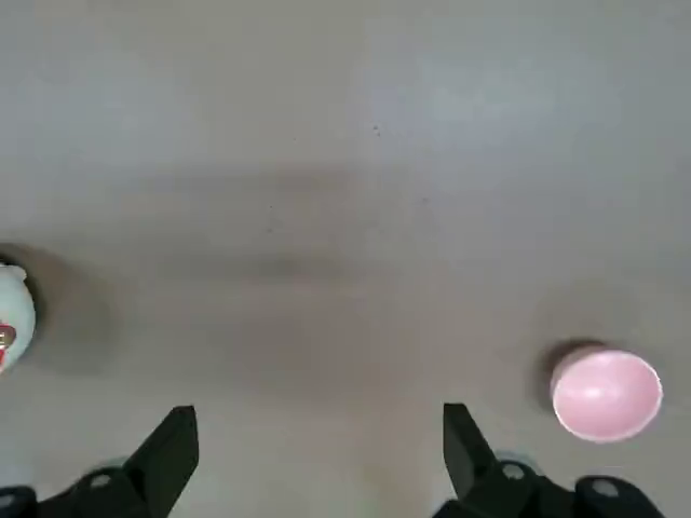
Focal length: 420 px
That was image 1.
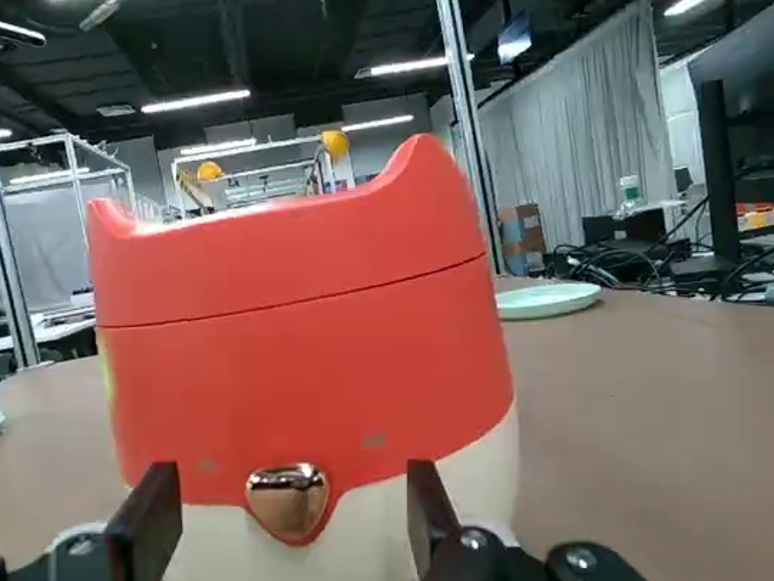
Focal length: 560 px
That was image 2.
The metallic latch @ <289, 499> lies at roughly 0.169 m from the camera.
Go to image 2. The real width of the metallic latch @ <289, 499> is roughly 0.025 m.
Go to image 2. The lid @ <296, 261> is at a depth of 0.170 m.
